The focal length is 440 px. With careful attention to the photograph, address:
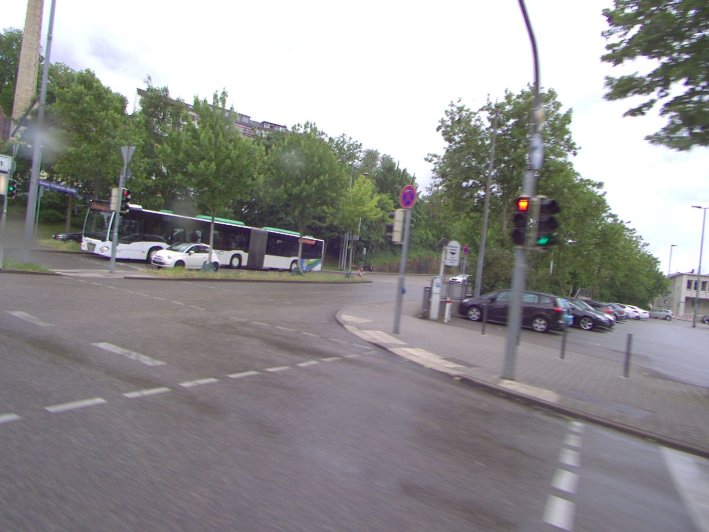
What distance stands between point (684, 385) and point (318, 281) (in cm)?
1861

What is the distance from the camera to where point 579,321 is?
23128 mm

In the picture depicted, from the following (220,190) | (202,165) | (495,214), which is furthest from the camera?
(495,214)

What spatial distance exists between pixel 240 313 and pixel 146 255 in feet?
47.2

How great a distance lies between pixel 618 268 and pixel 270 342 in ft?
165

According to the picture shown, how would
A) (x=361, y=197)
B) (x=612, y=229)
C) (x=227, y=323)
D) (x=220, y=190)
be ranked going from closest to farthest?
(x=227, y=323), (x=220, y=190), (x=361, y=197), (x=612, y=229)

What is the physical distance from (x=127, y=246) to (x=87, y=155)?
504 centimetres

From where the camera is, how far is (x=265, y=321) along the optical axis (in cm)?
1104

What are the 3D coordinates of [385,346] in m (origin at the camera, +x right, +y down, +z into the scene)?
(0.67, 1.69, 9.51)

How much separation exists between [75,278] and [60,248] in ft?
37.1

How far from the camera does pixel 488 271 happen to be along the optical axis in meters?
23.6

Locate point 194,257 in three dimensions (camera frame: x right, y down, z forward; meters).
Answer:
(-8.30, -0.39, 22.77)

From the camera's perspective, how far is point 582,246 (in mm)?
32349

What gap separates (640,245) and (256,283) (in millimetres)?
52412

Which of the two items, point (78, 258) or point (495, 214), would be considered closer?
point (78, 258)

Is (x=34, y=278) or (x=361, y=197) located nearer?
(x=34, y=278)

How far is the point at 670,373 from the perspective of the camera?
11828mm

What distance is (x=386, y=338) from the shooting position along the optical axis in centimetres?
1051

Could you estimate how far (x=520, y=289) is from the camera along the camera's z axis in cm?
766

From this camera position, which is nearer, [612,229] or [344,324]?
[344,324]

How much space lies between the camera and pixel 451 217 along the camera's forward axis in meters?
23.8

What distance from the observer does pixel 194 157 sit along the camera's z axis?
20.8 meters

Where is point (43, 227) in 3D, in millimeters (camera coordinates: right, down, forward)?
(-25596, -3068, 36262)
